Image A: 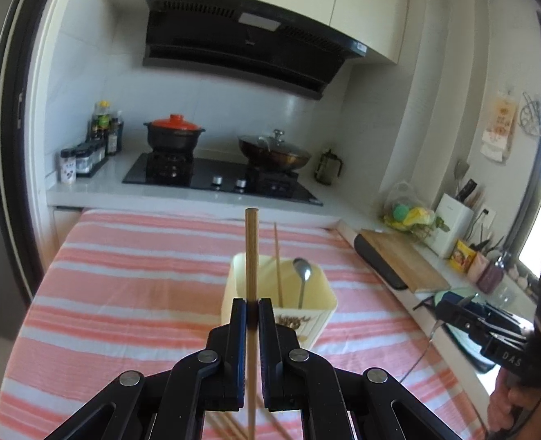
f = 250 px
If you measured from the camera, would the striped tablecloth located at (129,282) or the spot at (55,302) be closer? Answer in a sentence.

The spot at (55,302) is nearer.

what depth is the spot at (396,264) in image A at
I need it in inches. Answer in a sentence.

It's 26.2 inches away.

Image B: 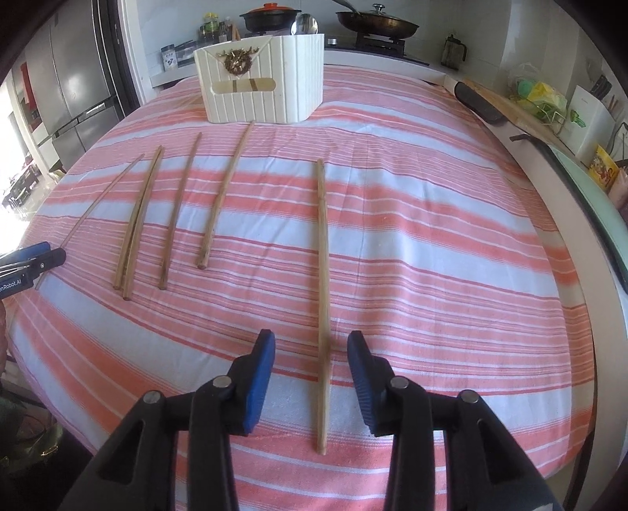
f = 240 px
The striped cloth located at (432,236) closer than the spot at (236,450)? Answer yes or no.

no

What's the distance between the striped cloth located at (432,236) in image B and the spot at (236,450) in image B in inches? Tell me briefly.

Best guess: 7.6 inches.

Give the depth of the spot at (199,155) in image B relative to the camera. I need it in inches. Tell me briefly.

Close to 9.3 inches.

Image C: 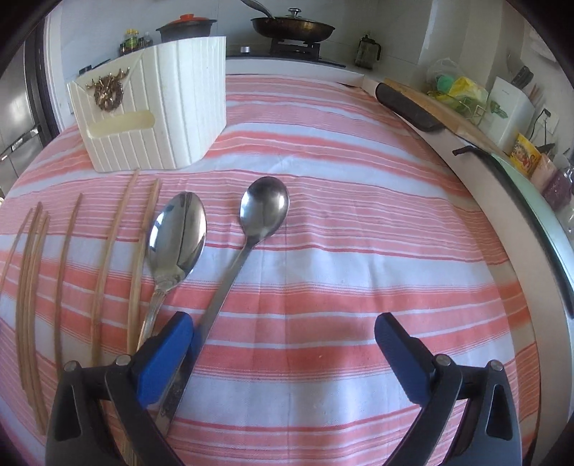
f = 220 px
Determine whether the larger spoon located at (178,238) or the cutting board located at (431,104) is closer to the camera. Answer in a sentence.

It looks like the larger spoon is nearer.

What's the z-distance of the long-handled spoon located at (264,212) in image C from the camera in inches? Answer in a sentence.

I'd say 5.6 inches.

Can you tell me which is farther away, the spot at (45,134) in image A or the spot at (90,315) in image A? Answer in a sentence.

That would be the spot at (45,134) in image A.

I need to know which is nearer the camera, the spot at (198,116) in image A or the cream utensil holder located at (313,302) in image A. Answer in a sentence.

The cream utensil holder located at (313,302) in image A is the nearer one.

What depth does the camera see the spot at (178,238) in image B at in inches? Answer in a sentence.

The spot at (178,238) in image B sits about 6.7 inches away.

